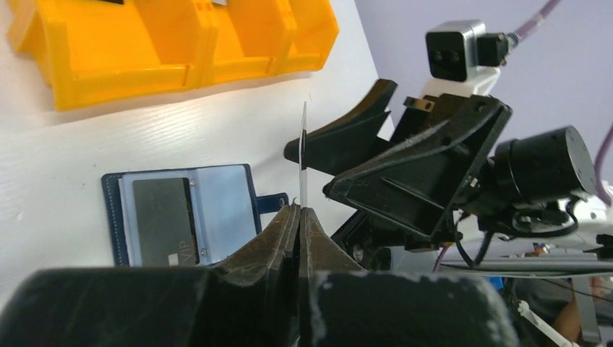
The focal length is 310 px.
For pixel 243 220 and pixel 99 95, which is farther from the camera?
pixel 243 220

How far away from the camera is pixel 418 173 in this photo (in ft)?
0.664

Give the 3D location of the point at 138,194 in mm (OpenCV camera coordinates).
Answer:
(-150, 15, 271)

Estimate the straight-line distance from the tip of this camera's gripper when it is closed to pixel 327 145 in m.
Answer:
0.127

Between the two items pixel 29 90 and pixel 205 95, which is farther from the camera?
pixel 205 95

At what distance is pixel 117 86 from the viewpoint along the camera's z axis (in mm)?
243

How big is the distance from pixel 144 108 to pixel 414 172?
0.250 meters

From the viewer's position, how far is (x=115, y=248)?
9.96 inches

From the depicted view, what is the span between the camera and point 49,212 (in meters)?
0.225

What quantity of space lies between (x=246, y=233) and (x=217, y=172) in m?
0.075

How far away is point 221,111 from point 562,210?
1.195 ft

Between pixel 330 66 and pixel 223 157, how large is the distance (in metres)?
0.316

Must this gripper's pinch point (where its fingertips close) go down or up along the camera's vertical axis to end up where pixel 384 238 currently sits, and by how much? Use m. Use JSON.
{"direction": "down", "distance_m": 0.092}

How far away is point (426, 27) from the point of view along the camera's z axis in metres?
0.676

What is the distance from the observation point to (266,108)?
42.4cm

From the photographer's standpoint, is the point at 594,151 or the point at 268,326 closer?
the point at 268,326

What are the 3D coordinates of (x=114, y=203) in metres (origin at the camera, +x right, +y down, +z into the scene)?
(-0.162, 0.022, 0.257)

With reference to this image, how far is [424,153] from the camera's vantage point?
0.196 m

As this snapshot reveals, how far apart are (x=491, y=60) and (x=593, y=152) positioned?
1.809 feet

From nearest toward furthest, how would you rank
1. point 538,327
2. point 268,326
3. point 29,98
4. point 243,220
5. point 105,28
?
point 268,326, point 29,98, point 105,28, point 243,220, point 538,327

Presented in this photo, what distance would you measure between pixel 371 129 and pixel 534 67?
52.8 cm

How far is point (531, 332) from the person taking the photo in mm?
1222

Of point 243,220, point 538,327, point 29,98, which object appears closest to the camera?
point 29,98

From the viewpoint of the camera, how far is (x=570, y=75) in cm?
57.7

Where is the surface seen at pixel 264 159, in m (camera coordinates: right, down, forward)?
(-0.060, -0.023, 0.405)

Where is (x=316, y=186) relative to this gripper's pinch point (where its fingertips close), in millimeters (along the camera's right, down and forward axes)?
(13, -3, 332)

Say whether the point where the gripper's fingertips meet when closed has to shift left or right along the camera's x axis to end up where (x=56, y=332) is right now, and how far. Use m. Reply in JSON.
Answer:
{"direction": "left", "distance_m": 0.019}
